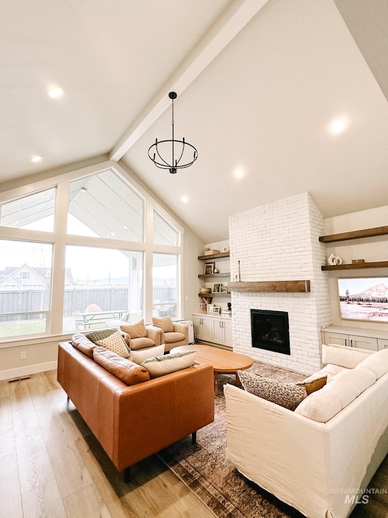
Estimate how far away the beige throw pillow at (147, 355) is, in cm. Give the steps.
Edges: (129, 359), (164, 351)
Physical size ~ 35.6 cm
Apparent size = sqrt((164 - 129)**2 + (359 - 351)**2) = 36 px
Focal length ~ 250 px
Depth = focal length * physical size / apparent size = 250 * 35.6 / 36 = 247.2 cm
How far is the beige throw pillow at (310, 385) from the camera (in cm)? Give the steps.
Edges: (296, 385), (327, 377)
Physical size ~ 23.8 cm
Apparent size = sqrt((327 - 296)**2 + (385 - 377)**2) = 32 px
Depth = focal length * physical size / apparent size = 250 * 23.8 / 32 = 185.9 cm
